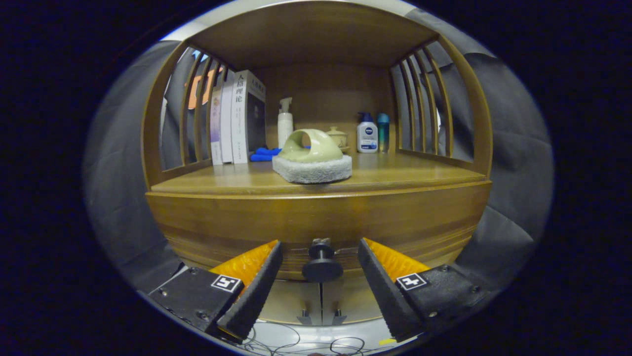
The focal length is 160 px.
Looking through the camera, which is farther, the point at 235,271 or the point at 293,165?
the point at 293,165

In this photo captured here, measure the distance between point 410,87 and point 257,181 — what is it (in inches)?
17.99

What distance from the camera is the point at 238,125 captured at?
301 millimetres

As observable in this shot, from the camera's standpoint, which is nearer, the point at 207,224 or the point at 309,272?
the point at 309,272

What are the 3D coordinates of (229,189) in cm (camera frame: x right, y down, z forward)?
(-9.1, 1.1, 14.1)

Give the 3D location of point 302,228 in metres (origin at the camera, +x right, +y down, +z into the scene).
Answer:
(-0.016, 0.052, 0.141)

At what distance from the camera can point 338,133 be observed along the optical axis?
0.399 metres

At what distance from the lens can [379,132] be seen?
0.451 metres

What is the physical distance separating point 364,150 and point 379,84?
27.9 cm

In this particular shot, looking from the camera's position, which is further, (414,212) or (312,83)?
(312,83)

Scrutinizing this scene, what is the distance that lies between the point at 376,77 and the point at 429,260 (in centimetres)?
58.6

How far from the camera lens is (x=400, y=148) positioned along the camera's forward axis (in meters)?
0.454

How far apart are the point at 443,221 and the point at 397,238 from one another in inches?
2.80

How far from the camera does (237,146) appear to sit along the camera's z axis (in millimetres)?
316

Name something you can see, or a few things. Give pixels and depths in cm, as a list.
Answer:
- white pump bottle (285, 126): 41.5 cm
- countertop (395, 175): 16.3 cm
- dark round drawer knob (322, 267): 10.9 cm
- small lidded ceramic pot (337, 137): 39.8 cm

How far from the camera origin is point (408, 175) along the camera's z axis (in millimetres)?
163

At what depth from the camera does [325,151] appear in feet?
0.483

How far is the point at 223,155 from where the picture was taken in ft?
1.056
